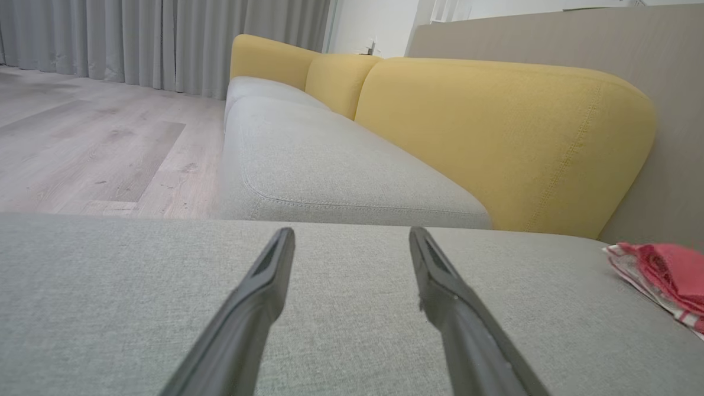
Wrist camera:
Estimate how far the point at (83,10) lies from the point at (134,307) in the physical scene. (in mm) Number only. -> 3684
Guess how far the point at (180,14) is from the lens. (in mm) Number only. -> 2768
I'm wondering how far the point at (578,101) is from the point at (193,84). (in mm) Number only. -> 3379
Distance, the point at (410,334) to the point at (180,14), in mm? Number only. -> 3586
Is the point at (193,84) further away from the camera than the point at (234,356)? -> yes
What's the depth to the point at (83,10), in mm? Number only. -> 2494
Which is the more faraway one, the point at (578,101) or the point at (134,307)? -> point at (578,101)
